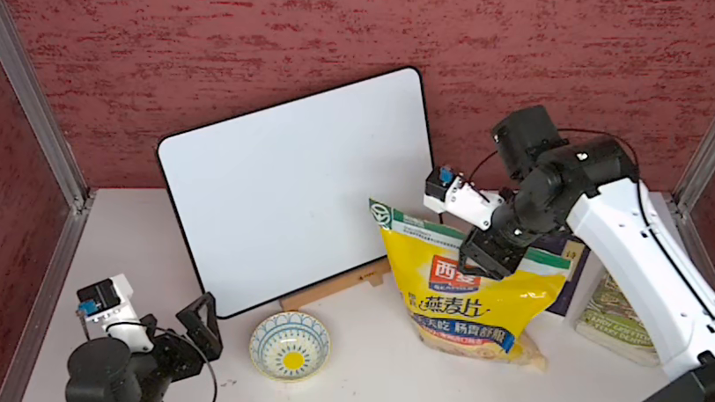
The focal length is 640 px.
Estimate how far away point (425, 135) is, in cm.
103.0
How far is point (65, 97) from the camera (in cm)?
110.4
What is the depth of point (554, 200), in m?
0.627
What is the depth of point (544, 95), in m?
1.099
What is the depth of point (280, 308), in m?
1.018
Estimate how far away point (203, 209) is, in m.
0.906
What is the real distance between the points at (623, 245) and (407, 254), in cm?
36.3
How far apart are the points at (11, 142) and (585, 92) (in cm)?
96.9
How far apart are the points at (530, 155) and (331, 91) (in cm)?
36.9
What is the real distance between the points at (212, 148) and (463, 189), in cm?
35.2
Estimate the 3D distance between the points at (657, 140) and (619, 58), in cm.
21.9
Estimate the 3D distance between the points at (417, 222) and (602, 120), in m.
0.499
